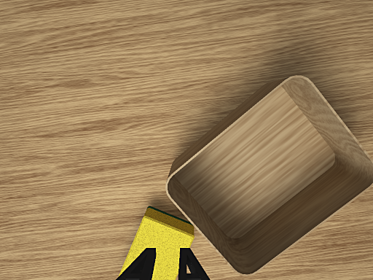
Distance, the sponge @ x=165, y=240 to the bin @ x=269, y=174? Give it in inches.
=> 7 inches
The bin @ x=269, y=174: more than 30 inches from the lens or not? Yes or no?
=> no
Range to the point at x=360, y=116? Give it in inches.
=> 15 inches
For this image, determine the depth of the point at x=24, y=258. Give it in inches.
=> 16 inches
